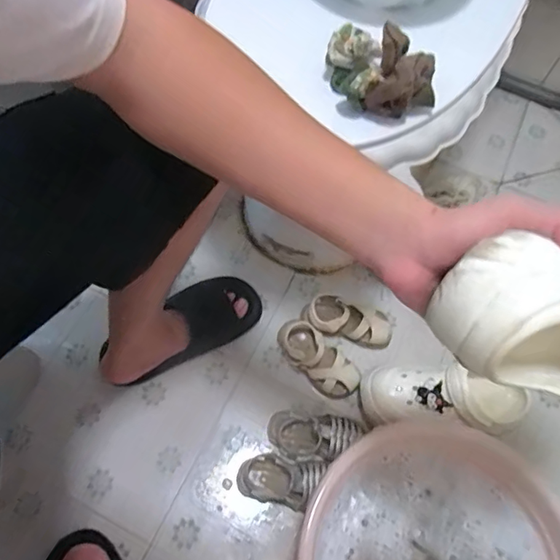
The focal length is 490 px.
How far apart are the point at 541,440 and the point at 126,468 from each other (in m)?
0.679

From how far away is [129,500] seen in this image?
2.407ft

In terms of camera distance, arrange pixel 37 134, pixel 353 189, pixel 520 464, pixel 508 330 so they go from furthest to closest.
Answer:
pixel 520 464 > pixel 37 134 > pixel 353 189 > pixel 508 330

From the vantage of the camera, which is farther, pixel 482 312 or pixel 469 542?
pixel 469 542

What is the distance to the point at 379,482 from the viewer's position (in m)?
0.693

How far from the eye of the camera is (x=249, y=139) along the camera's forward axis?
351 mm

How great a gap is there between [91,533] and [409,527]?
0.445 m

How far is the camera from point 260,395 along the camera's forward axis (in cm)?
82.4

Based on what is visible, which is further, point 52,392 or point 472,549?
point 52,392

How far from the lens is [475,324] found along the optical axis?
1.020 feet

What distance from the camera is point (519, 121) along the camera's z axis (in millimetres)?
1156

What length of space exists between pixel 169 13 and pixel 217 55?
44 mm

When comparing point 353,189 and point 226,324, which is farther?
point 226,324

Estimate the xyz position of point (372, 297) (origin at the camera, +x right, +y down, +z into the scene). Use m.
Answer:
(0.169, 0.031, 0.914)

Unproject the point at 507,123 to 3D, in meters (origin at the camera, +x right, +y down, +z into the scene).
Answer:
(0.527, -0.368, 1.156)

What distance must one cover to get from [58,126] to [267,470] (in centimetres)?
56.0

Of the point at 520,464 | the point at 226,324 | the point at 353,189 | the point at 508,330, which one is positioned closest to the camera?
the point at 508,330

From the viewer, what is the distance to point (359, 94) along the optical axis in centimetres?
52.3

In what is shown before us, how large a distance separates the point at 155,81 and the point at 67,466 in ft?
2.084

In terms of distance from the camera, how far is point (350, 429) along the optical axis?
78.0 centimetres

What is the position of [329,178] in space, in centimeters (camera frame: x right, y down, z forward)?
(3.4, -7.2, 34.6)

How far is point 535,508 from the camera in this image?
655mm

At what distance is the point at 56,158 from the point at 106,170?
4.6cm
